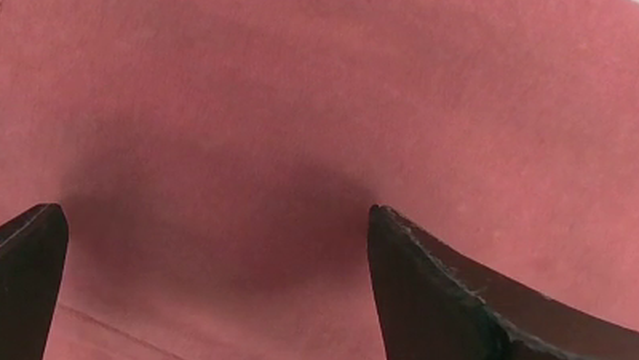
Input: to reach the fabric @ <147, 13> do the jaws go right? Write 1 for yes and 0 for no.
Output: 0
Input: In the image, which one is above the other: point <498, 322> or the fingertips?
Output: the fingertips
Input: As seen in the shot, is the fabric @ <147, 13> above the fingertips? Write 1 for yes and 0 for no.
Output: 1
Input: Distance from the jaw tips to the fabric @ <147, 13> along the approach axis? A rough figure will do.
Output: approximately 3 centimeters
